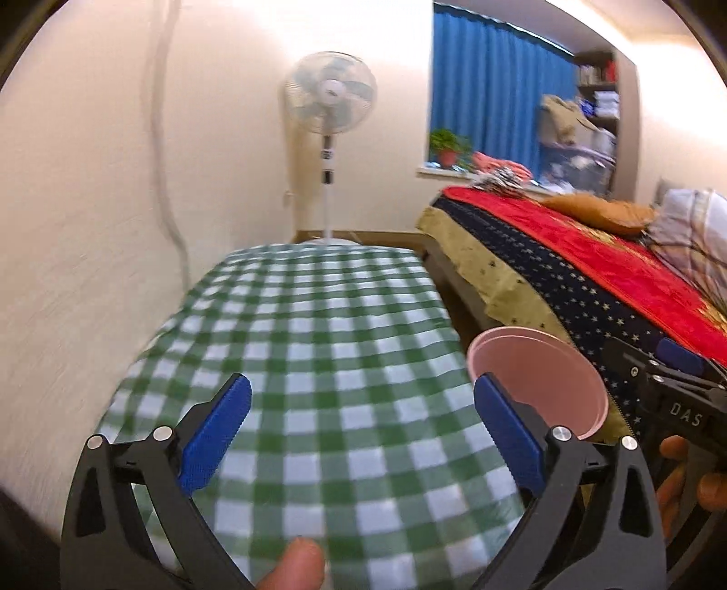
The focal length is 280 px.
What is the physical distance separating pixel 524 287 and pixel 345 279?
399 mm

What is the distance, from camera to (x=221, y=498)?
6.91 inches

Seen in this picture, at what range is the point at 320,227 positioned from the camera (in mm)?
1696

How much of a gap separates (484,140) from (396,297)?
2245mm

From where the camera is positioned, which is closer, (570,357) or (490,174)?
(570,357)

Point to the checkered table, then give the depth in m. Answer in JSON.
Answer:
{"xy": [318, 341], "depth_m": 0.390}

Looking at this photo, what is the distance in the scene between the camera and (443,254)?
44.01 inches

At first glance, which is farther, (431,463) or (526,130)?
(526,130)

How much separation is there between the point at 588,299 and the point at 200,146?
2.608 feet

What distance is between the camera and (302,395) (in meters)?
0.30

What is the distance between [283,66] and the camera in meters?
0.93

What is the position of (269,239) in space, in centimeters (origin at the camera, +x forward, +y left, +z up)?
(107.2, 38.1, 23.0)

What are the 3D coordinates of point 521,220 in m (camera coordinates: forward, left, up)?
(0.638, -0.418, 0.202)

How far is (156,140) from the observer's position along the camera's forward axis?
30.1 centimetres

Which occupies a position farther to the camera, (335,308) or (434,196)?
(434,196)

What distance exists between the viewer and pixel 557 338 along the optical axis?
41.6 cm

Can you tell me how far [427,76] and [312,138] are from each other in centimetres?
80.8

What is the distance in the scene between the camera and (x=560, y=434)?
0.06 metres
